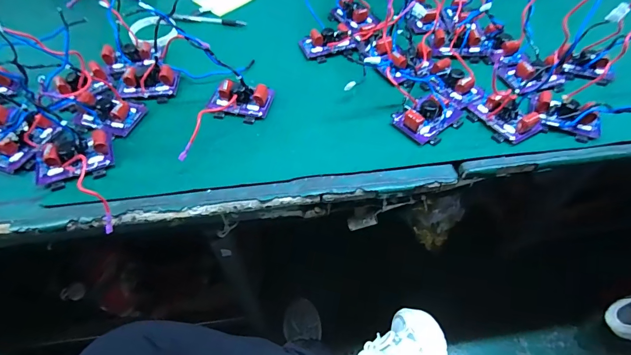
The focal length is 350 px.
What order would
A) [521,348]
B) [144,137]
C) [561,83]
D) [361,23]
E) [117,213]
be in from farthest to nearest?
[521,348], [361,23], [561,83], [144,137], [117,213]

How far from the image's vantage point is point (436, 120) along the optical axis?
0.53 meters

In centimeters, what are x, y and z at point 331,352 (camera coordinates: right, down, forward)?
(3.9, 42.1, 84.6)

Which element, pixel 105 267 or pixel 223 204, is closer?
pixel 223 204

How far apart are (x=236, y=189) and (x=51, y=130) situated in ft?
1.01

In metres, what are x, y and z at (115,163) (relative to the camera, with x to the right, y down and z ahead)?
(-0.284, -0.020, 0.499)

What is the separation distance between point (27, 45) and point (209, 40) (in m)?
0.29

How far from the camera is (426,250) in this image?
1.22 metres

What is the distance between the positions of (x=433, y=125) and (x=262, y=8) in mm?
470

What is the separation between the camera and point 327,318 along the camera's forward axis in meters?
1.15

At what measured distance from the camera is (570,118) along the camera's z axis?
1.701ft

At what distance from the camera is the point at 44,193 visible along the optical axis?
46.8 cm

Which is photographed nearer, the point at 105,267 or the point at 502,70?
the point at 502,70

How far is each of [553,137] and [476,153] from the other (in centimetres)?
13.2

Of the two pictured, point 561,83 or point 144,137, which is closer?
point 144,137

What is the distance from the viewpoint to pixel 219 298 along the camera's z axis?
87.6 centimetres

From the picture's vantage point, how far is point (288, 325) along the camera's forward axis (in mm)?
1011

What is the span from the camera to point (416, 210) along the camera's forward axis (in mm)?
1201

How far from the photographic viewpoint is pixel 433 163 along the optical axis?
49.6 cm

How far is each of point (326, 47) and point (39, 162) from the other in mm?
485

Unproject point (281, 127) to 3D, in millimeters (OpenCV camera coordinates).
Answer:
(-54, -79, 554)

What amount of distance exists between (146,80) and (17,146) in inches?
7.93

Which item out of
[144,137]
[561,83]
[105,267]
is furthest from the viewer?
[105,267]
